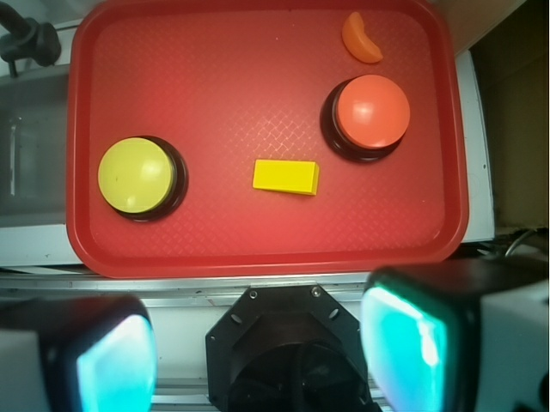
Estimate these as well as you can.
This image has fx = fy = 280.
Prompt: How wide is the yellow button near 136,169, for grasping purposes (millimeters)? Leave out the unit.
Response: 70

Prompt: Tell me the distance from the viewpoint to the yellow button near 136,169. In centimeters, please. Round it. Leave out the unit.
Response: 26

